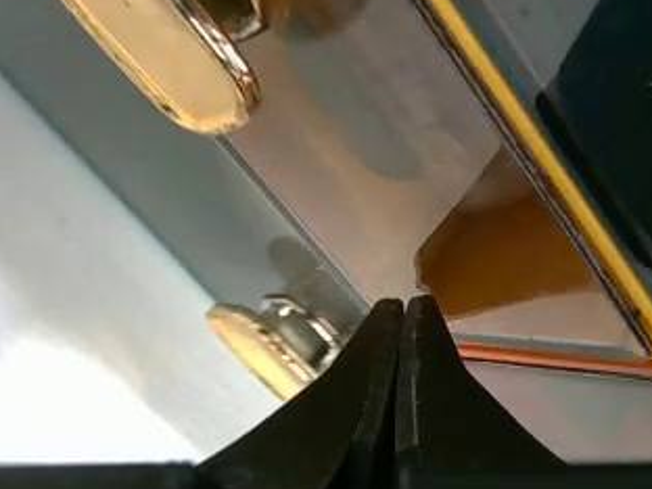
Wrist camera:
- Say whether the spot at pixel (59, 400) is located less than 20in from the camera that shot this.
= Yes
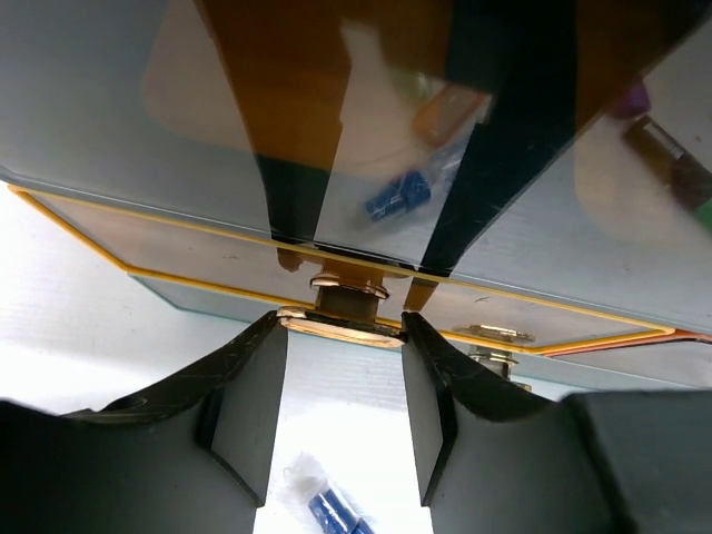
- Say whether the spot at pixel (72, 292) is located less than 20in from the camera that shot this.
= Yes
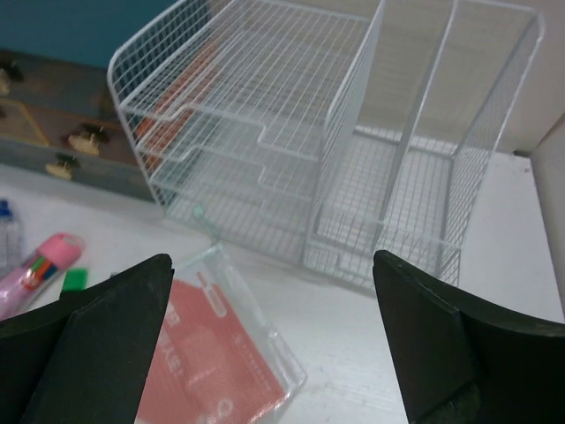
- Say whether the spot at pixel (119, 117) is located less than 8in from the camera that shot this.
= No
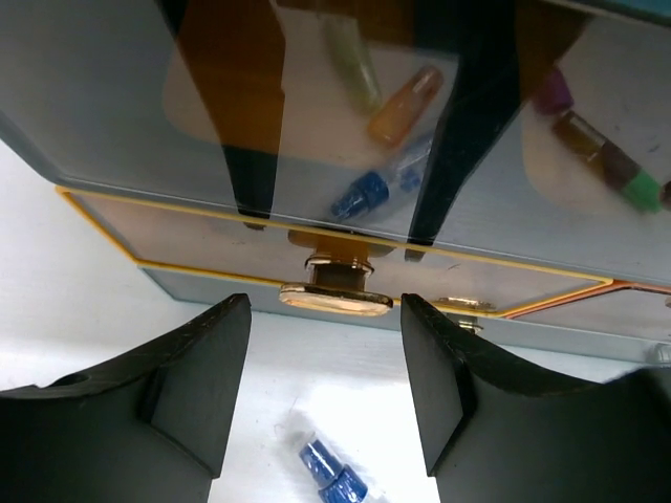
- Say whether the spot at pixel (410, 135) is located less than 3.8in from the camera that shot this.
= Yes
